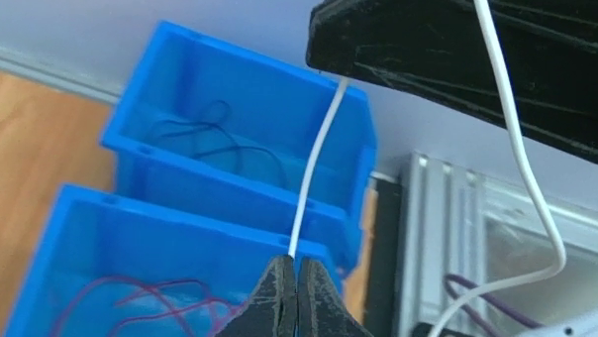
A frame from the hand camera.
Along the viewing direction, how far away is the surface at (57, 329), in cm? 50.9 centimeters.
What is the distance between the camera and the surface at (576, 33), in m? 0.143 meters.
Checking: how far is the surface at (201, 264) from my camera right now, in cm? 52.5 centimeters.
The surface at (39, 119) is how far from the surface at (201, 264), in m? 0.237 meters.
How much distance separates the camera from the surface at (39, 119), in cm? 62.7 centimeters.
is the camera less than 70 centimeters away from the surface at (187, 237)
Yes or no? Yes.
